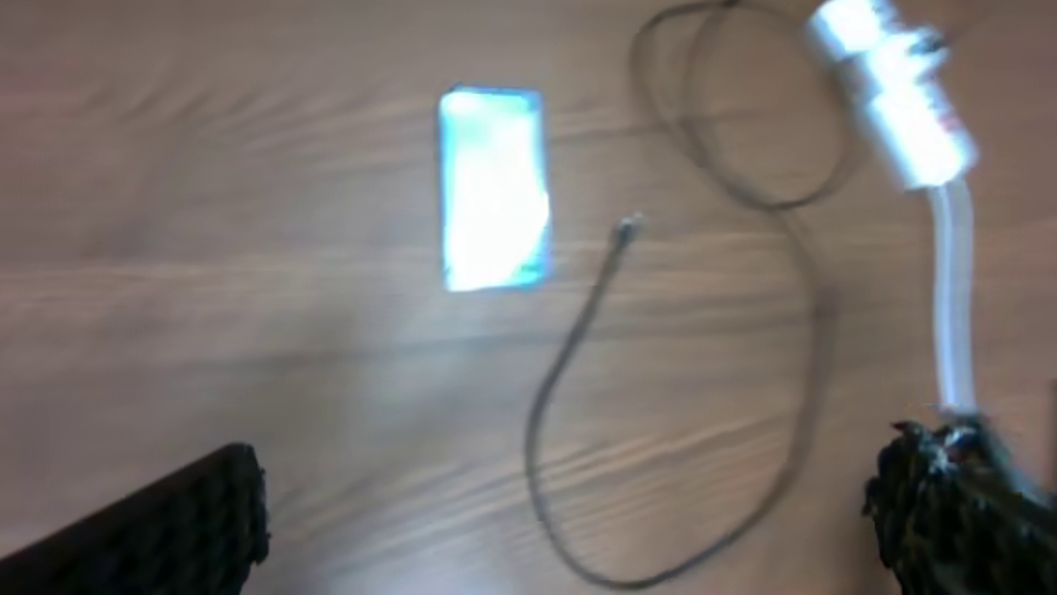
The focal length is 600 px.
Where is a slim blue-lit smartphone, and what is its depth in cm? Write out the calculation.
Location: (496, 196)
Edges: (492, 90), (497, 287)
Span in the image = √((497 − 492)² + (287 − 90)²) = 197 px
Real span ≈ 15.7 cm
Depth = focal length × real span / span in the image = 600 × 15.7 / 197 = 47.8 cm
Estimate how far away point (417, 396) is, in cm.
44.2
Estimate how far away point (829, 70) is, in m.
0.580
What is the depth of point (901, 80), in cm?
53.9
